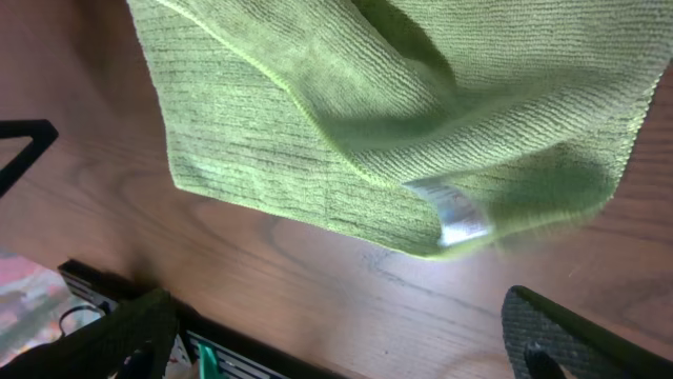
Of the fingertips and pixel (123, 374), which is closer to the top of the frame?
The fingertips

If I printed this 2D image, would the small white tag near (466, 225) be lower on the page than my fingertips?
No

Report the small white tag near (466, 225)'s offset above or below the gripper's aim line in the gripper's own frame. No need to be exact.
Down 32mm

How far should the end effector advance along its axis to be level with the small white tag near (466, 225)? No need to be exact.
100mm

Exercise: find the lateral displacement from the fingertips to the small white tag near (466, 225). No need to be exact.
Right 77mm

